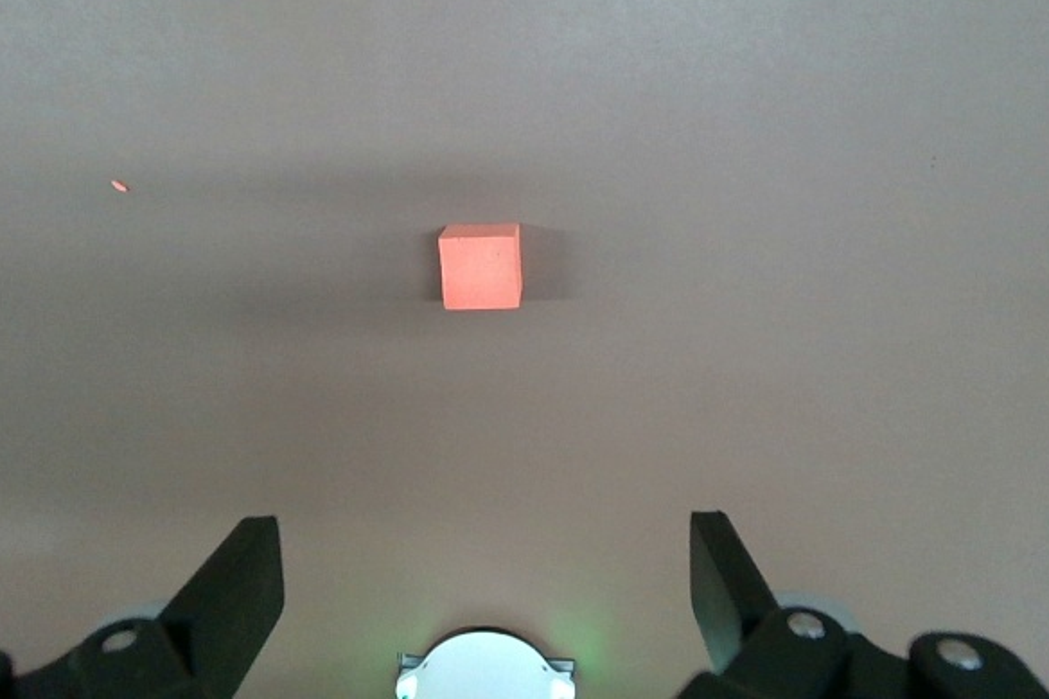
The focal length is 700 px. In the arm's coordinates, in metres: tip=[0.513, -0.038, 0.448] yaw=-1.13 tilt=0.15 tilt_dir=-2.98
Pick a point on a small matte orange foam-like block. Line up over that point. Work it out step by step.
Small matte orange foam-like block: at (482, 277)
Spot straight below the gripper: (536, 204)
Offset right in the image ≈ -0.043 m
Offset up in the image ≈ -0.048 m
Image right, in the arm's axes = (cos(yaw), sin(yaw)) = (cos(-1.13), sin(-1.13)) = (0.427, -0.904)
Image up, in the arm's axes = (-sin(yaw), cos(yaw)) = (0.904, 0.427)
Move = offset right · image right + offset up · image up = -0.043 · (0.427, -0.904) + (-0.048) · (0.904, 0.427) = (-0.062, 0.018) m
New position = tip + move = (0.513, -0.038) + (-0.062, 0.018) = (0.451, -0.020) m
Length of the move = √((-0.062)² + 0.018²) = 0.065 m
Lined up before moving (within 0.02 m)? 0.065 ≥ 0.02, so no
